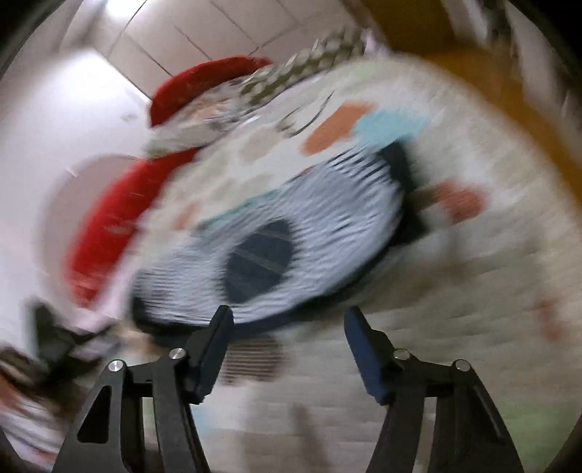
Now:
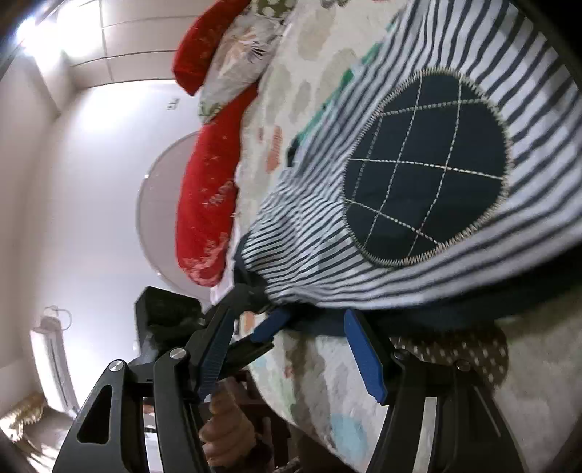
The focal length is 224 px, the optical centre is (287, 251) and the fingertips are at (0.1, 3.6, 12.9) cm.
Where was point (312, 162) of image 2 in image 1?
[214, 241]
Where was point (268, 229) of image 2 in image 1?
[168, 273]
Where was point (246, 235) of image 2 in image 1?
[145, 271]
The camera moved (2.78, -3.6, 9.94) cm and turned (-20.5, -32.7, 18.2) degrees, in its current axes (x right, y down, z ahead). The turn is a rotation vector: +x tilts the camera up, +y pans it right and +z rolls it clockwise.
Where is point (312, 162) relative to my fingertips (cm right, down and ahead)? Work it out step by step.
Match in image 1: (214, 241)
Lens distortion: too large to triangulate
Estimated depth ~ 16.3 cm
Right of the camera ~ 2.0 cm
Down from the camera ~ -6.8 cm
From the fingertips = (right, down, depth) - fingertips = (2.0, -6.8, 16.3) - (0.1, 3.6, 12.9) = (1.9, -10.4, 3.4) cm
Between the fingers? no
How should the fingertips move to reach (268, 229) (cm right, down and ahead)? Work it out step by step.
Match in image 1: (168, 273)
Lens distortion: too large to triangulate
Estimated depth ~ 24.4 cm
Right of the camera = (x - centre x) * depth / focal length = (268 - 287) * 24.4 / 224 = -2.1 cm
Down from the camera = (y - centre y) * depth / focal length = (229 - 251) * 24.4 / 224 = -2.4 cm
From the fingertips = (right, down, depth) - fingertips = (-2.1, -2.4, 24.4) - (0.1, 3.6, 12.9) = (-2.2, -6.0, 11.5) cm
Between the fingers? no
